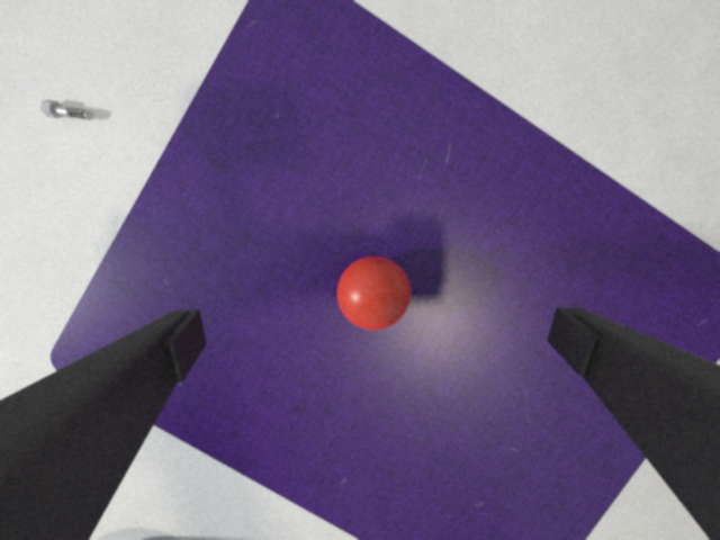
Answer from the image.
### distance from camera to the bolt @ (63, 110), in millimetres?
170 millimetres

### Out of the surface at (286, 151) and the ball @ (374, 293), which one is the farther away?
the surface at (286, 151)

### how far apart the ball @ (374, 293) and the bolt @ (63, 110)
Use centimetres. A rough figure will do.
19 centimetres

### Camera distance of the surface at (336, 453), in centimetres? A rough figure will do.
20 centimetres

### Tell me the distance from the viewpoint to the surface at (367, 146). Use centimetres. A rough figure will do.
18 centimetres

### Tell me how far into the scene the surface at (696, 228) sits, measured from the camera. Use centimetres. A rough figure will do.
19 centimetres

